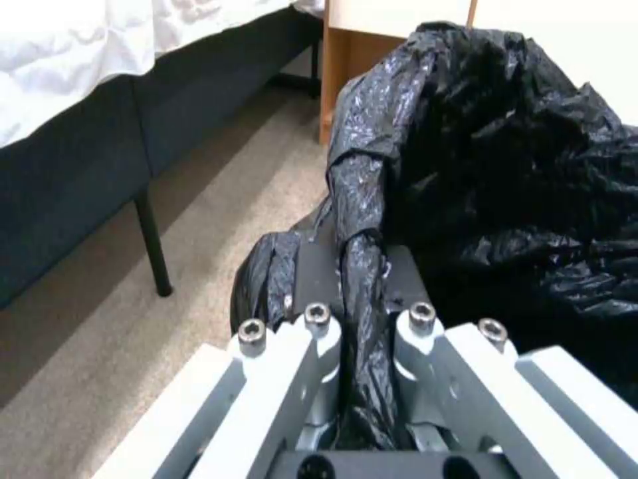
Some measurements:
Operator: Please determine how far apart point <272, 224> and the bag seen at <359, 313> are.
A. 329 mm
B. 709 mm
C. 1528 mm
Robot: B.
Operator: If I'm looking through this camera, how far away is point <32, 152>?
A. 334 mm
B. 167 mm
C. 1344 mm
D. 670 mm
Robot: A.
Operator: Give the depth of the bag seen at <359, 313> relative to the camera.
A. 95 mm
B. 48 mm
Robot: A.
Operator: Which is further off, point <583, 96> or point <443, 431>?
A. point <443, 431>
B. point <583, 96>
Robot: B.
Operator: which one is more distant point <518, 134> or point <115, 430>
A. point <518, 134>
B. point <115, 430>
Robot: B.
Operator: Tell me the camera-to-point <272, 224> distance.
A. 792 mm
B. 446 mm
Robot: A.
